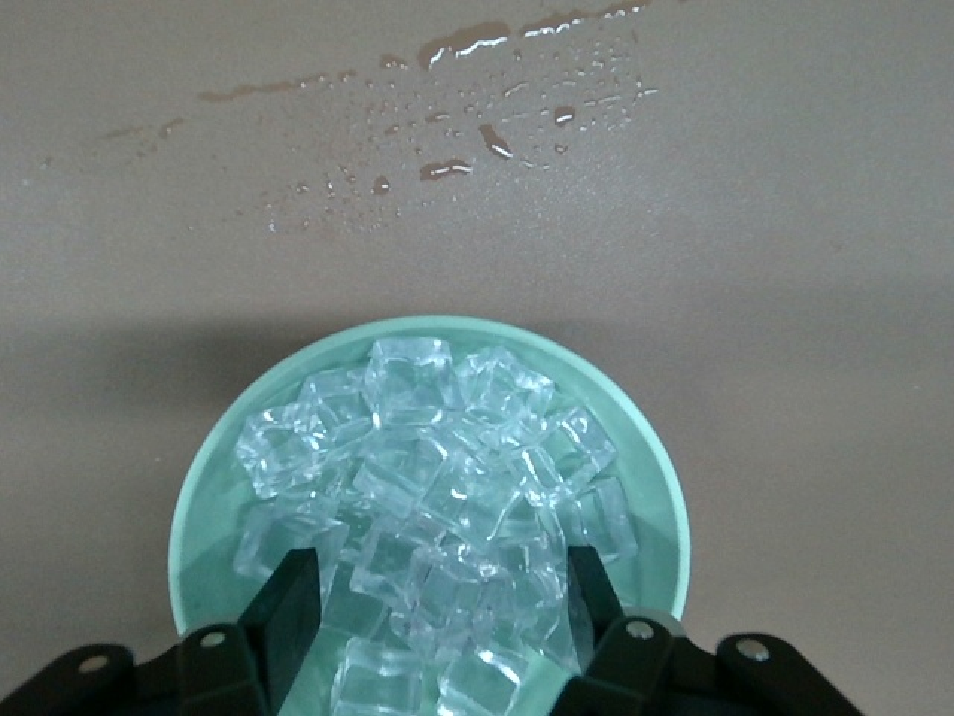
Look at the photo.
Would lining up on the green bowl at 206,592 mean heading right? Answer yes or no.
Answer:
no
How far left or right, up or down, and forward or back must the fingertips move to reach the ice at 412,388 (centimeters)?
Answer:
left by 0.8 cm; up by 5.2 cm; forward by 0.5 cm
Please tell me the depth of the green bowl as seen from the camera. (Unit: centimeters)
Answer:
15.4 cm
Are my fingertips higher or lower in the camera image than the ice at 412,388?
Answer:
lower
